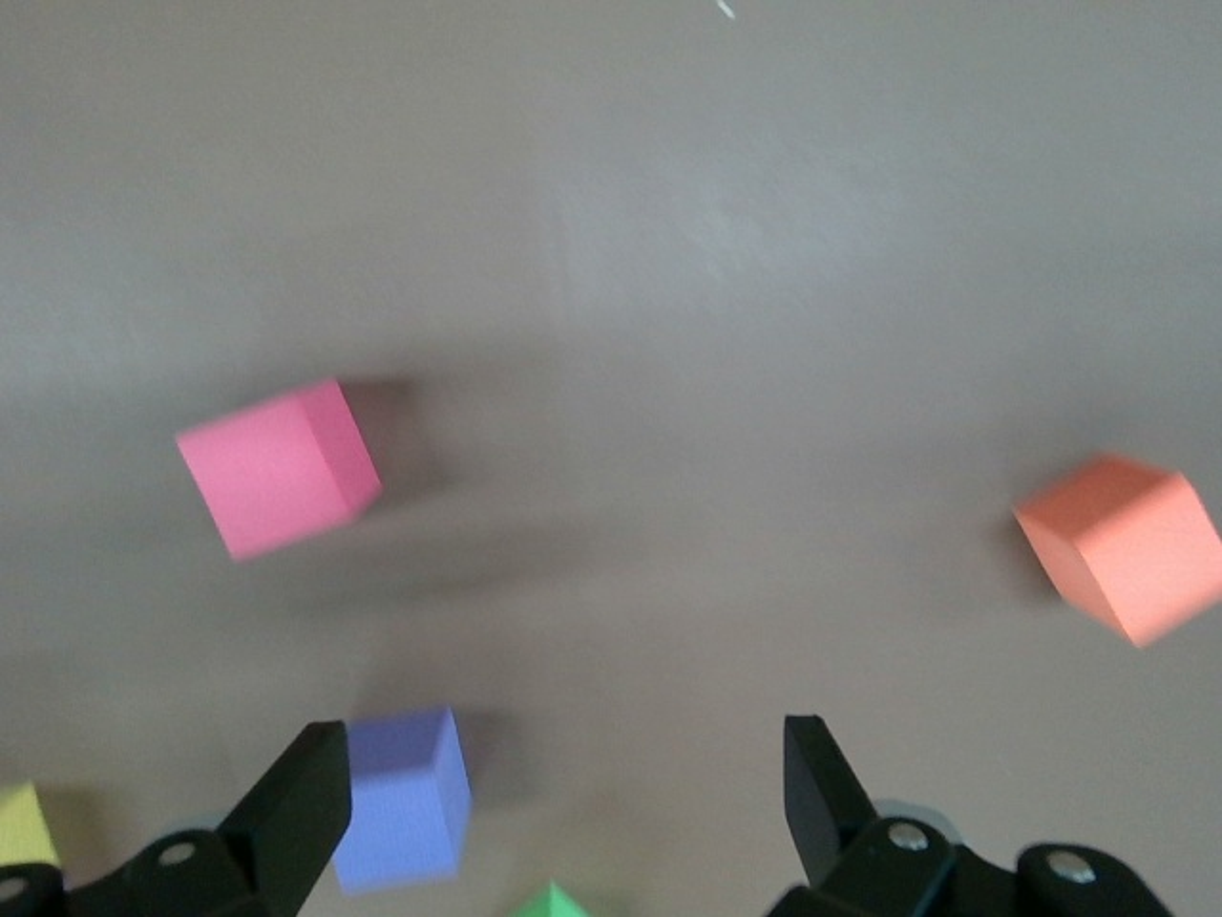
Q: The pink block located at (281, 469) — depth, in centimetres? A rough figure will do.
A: About 33cm
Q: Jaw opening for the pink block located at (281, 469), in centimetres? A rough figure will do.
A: About 8cm
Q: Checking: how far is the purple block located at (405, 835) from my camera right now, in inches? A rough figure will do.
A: About 14in
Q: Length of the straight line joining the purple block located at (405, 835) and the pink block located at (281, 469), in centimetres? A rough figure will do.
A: About 19cm
